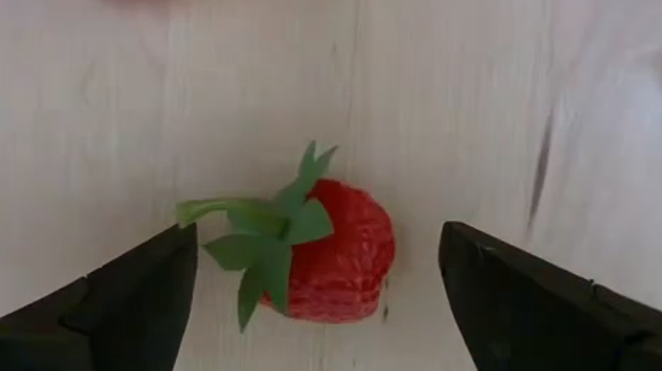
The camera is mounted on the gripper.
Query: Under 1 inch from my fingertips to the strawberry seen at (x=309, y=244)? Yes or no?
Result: Yes.
